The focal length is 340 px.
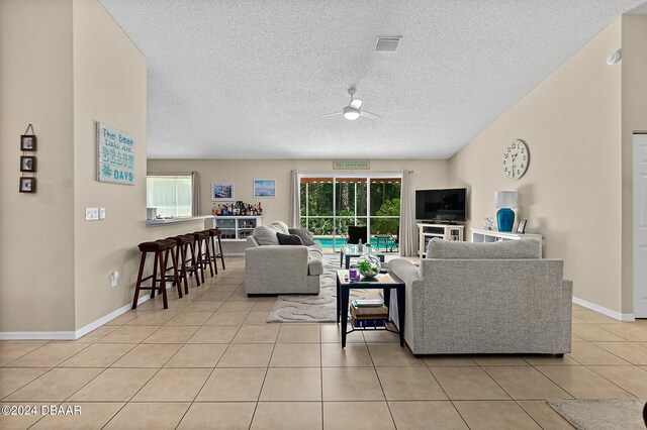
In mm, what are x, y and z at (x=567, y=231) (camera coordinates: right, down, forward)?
(3106, 212, 4352)

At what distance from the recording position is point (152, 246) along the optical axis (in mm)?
3967

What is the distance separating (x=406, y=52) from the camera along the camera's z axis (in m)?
4.30

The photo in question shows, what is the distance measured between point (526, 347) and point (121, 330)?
359 centimetres

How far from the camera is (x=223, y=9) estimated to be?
342 cm

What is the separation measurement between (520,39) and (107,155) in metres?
4.76

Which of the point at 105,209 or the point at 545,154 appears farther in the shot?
the point at 545,154

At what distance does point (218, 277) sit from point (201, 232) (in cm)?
84

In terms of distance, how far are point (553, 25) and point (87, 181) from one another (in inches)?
199

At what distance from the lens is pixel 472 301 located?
264 cm

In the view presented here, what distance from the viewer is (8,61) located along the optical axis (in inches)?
120

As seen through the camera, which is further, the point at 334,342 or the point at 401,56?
the point at 401,56

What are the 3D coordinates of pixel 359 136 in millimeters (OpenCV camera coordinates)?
(765, -1671, 7293)

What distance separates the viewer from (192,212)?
8.82 metres

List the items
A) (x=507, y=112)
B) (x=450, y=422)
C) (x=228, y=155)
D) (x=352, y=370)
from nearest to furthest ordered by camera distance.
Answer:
(x=450, y=422)
(x=352, y=370)
(x=507, y=112)
(x=228, y=155)

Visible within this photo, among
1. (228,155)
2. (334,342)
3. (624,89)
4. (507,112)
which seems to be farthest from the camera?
(228,155)

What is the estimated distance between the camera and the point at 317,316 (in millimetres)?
3713

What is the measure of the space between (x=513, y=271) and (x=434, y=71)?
323cm

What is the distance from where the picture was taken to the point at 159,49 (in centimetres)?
418

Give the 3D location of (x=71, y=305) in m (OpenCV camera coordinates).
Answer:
(-2.26, 0.81, 3.07)

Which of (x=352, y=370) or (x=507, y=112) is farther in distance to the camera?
(x=507, y=112)

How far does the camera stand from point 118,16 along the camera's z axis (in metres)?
3.58

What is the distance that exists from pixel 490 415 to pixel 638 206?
3192mm
